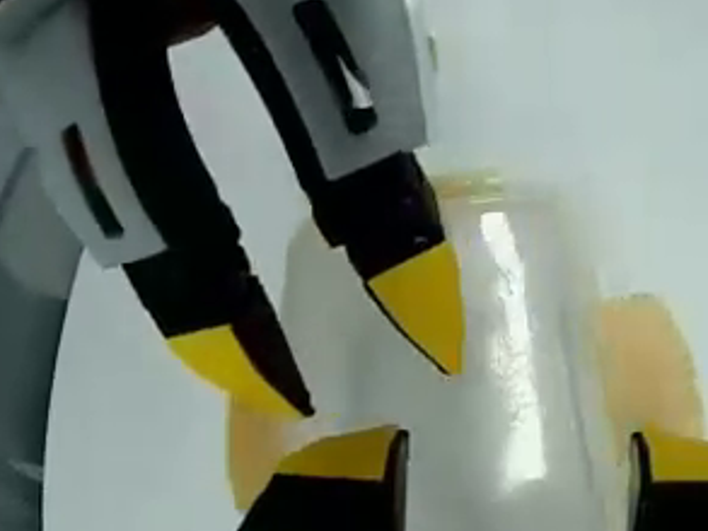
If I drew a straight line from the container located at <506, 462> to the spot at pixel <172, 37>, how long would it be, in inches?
Approx. 7.6 inches.
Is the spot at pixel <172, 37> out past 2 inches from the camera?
Yes.
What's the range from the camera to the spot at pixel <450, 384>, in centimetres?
Approx. 22.2 centimetres.
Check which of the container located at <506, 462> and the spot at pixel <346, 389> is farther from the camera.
The spot at pixel <346, 389>.
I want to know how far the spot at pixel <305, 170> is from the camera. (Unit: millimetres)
Approx. 98 millimetres.
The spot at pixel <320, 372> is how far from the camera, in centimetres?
Approx. 24.7 centimetres.
